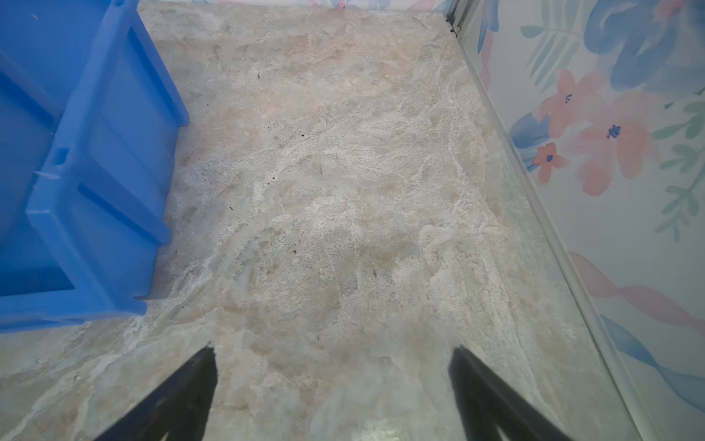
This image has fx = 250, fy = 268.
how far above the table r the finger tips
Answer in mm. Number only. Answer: 121
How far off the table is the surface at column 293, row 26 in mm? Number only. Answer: 0
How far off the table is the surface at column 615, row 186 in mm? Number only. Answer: 28
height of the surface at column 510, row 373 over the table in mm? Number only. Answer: 0
